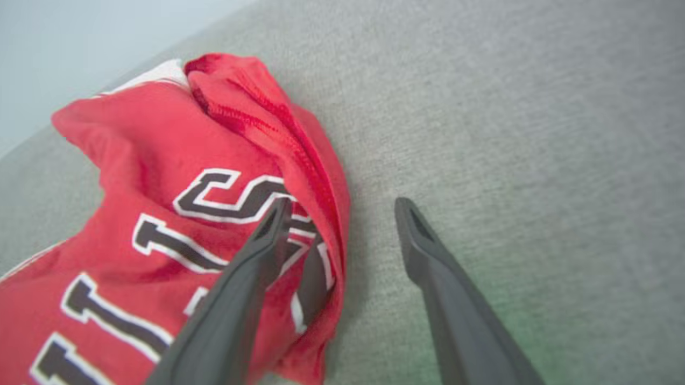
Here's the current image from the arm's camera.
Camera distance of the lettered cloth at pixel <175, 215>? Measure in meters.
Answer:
Close to 0.100 m.
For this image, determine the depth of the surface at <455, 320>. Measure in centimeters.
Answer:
The surface at <455, 320> sits about 6.3 cm away.
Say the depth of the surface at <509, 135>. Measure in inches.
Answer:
4.4 in or so.
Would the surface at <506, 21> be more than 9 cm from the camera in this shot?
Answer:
Yes.
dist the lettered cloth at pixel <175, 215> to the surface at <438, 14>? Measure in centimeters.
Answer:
Around 18.1 cm, point to point.
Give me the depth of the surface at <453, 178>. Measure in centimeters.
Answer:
11.1 cm or so.
